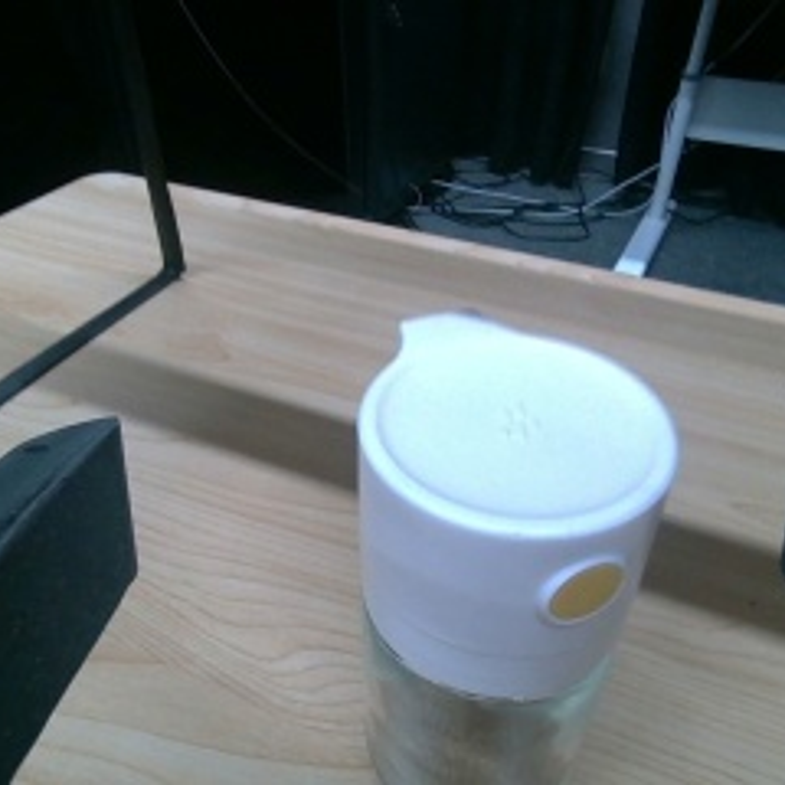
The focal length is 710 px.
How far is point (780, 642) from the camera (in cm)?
22.8
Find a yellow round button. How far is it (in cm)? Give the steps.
Position in the image: (583, 593)
Edge pixels: (554, 613), (619, 569)
Apparent size = √((619 − 554)² + (613 − 569)²) = 78 px
True size ≈ 1.3 cm
Distance = focal length × true size / apparent size = 710 × 1.3 / 78 = 11.8 cm
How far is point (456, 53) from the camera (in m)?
2.118
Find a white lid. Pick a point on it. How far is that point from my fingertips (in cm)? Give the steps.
Where the fingertips would meet: pixel (444, 433), depth ≈ 11.2 cm
White lid: pixel (518, 433), depth ≈ 12.2 cm
Ahead = object depth − fingertip depth = 12.2 − 11.2 = 1.0 cm
Right of the fingertips ≈ 1.3 cm
Down from the fingertips ≈ 0.1 cm
Total distance = √(ahead² + right² + down²) = √(1.0² + 1.3² + 0.1²) = 1.6 cm
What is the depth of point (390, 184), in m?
1.951
